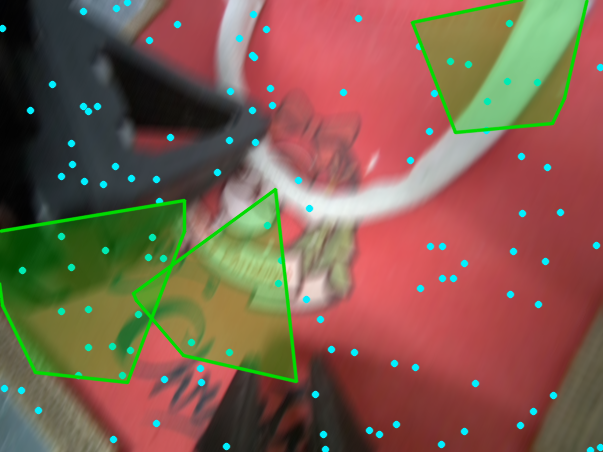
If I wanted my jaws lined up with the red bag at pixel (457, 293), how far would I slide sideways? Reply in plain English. Roughly 6.0 centimetres right.
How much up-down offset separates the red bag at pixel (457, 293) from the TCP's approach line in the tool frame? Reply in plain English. 2.9 centimetres up in the tool frame.
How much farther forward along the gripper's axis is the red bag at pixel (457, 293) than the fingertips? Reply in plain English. The red bag at pixel (457, 293) is 0.7 centimetres ahead.
